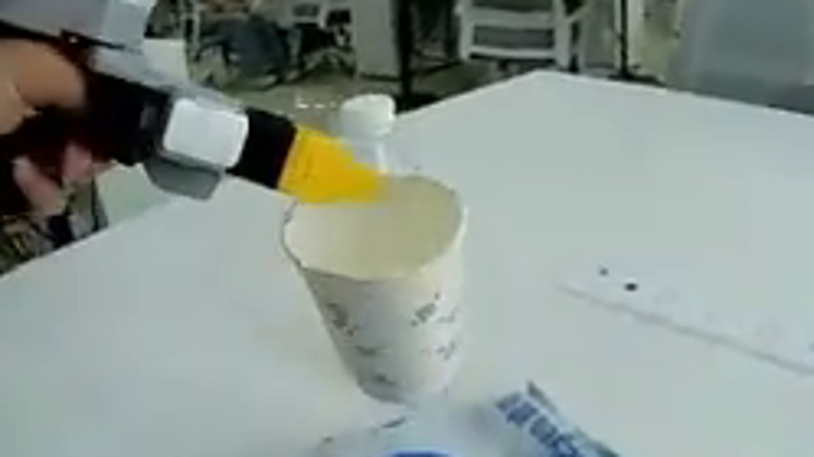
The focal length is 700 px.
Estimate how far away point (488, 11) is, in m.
2.932
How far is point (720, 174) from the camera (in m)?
0.749
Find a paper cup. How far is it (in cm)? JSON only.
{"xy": [377, 282], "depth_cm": 25.0}
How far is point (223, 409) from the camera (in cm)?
42.8
